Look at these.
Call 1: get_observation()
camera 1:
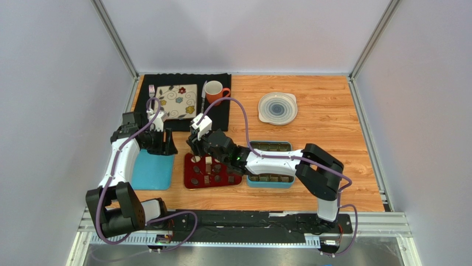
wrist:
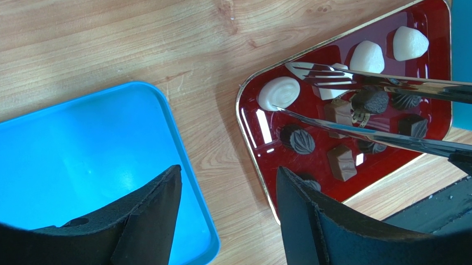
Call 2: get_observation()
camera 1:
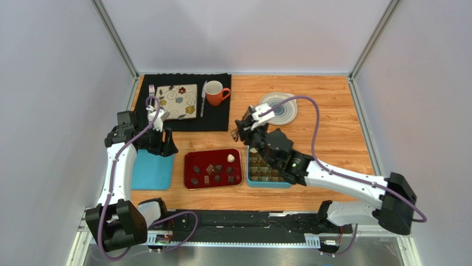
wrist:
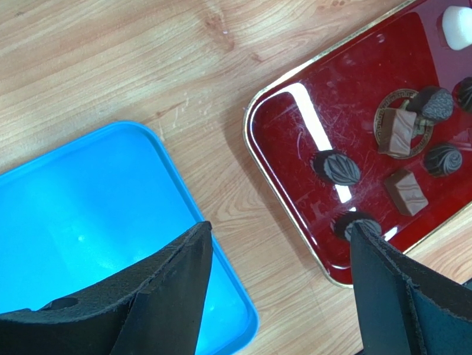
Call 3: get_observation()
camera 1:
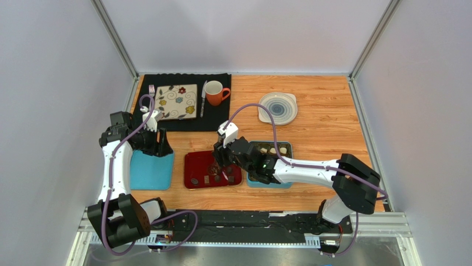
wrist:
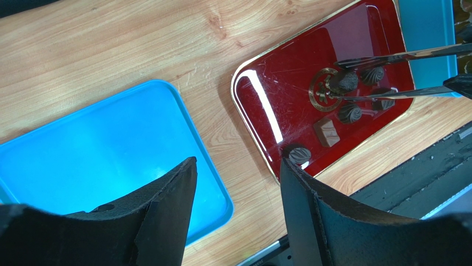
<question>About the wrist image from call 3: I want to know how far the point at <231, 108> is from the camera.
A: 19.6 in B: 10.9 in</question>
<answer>B</answer>
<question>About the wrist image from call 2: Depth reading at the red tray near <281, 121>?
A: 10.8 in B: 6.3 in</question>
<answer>A</answer>
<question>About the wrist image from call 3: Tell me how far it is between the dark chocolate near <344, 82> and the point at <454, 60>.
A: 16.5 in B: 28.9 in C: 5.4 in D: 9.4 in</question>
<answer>C</answer>
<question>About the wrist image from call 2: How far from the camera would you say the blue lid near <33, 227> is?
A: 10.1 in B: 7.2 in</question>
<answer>A</answer>
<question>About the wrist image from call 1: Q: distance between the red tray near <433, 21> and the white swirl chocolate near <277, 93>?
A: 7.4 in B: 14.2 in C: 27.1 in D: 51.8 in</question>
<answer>A</answer>
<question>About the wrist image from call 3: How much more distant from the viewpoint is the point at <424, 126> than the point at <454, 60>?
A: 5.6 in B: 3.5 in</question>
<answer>B</answer>
